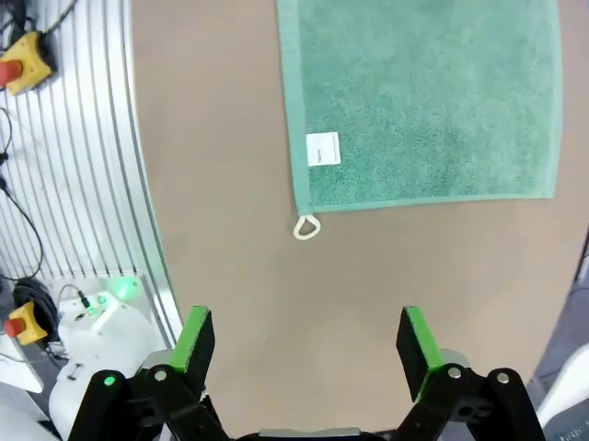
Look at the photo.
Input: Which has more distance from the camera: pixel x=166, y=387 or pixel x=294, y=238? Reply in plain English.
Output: Farther: pixel x=294, y=238
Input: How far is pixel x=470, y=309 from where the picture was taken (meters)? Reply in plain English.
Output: It's about 0.407 meters away.
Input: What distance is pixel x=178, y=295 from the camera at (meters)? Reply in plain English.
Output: 0.387 meters, roughly.
